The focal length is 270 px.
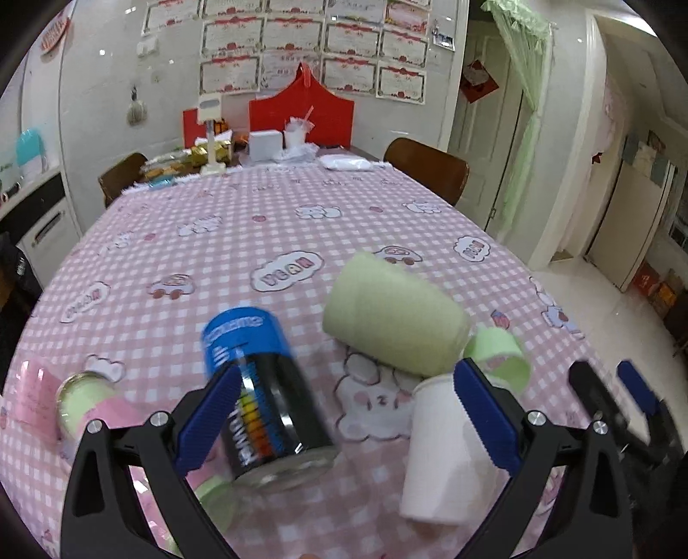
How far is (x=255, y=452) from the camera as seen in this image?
103 millimetres

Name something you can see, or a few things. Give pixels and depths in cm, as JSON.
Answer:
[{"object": "white cup", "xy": [439, 447], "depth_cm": 12.0}]

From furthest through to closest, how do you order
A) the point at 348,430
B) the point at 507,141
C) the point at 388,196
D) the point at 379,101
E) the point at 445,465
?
1. the point at 507,141
2. the point at 379,101
3. the point at 388,196
4. the point at 348,430
5. the point at 445,465

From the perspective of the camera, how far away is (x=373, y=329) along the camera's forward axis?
190 millimetres

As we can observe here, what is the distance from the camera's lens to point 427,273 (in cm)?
33.4

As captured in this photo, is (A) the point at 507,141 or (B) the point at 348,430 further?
(A) the point at 507,141

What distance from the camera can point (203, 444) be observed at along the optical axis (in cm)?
6.9

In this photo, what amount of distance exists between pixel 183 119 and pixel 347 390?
110.5cm

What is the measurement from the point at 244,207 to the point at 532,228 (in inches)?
84.53

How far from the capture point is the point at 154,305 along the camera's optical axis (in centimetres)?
24.3

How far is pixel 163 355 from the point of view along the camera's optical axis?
0.199m

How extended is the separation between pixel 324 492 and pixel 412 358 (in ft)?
0.384

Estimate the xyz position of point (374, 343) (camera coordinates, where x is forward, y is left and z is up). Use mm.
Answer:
(197, -22, -42)

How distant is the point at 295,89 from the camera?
76.7cm

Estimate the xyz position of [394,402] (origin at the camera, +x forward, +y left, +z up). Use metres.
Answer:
(0.196, -0.039, -0.091)

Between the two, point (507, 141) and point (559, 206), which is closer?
point (559, 206)

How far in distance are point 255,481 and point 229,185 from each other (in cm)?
58.6

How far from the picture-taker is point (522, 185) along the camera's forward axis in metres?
1.653
